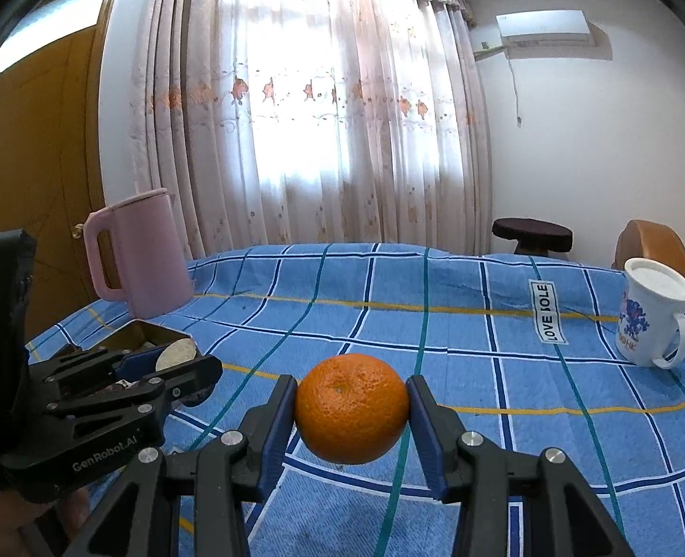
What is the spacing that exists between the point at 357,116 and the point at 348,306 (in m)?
1.23

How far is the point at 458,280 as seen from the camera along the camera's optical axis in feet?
1.13

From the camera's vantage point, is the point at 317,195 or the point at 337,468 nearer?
the point at 337,468

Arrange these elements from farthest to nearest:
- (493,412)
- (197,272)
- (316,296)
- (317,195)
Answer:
(317,195)
(197,272)
(316,296)
(493,412)

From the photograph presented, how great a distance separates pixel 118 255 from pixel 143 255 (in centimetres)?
5.7

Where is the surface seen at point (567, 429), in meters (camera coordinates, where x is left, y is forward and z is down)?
(-0.167, 0.145, 0.107)

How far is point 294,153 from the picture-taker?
1214mm

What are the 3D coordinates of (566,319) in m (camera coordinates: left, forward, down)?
(-0.269, 0.272, 0.042)

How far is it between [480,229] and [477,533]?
241.7 centimetres

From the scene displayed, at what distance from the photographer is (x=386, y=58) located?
1.29 meters

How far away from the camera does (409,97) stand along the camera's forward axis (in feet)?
4.89

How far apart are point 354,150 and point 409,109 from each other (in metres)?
0.54

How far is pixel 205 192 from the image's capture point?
1.00 metres

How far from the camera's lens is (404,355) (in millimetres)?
271

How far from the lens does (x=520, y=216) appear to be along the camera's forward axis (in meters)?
2.05

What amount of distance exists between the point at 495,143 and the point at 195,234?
7.541ft

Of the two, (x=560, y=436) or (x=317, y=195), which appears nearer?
(x=560, y=436)

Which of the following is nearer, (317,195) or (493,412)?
(493,412)

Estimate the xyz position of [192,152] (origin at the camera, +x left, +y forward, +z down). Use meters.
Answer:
(0.566, 0.928, -0.490)

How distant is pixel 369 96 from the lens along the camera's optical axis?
1272mm

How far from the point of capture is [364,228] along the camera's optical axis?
146.1 centimetres

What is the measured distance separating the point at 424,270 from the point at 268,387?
0.783 ft

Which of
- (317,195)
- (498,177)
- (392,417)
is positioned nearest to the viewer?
(392,417)
